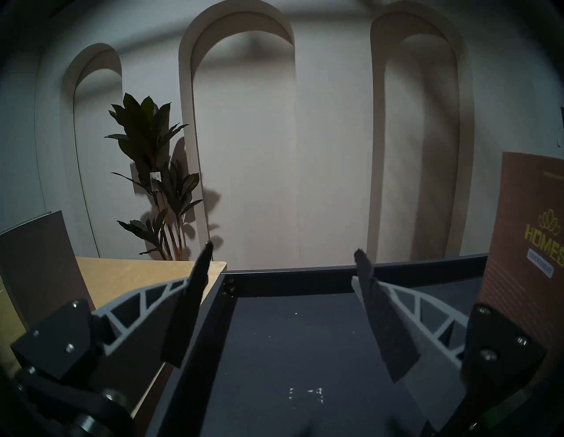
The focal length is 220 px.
estimated depth of pixel <386, 229> ... 1.72 metres
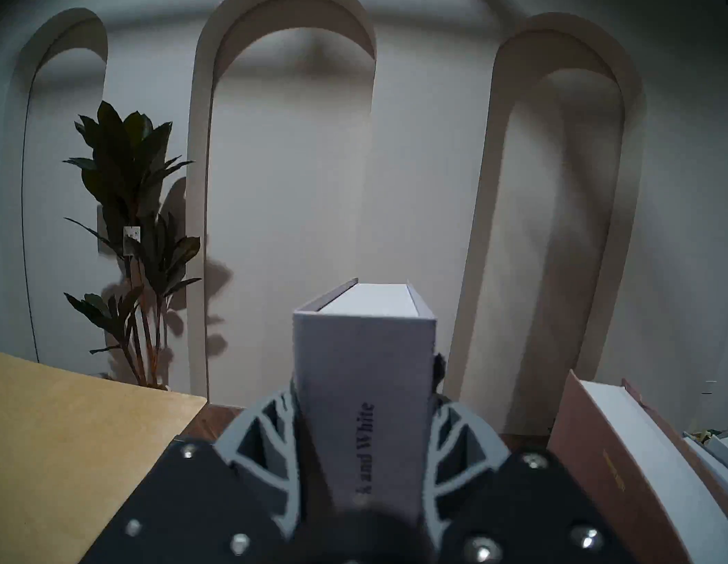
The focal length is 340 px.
estimated depth of pixel <462, 131> ... 1.39 metres
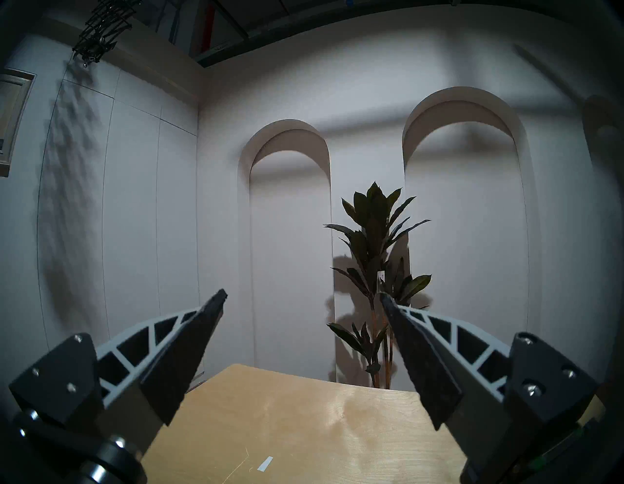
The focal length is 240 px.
estimated depth of pixel <258, 161> ... 2.08 metres
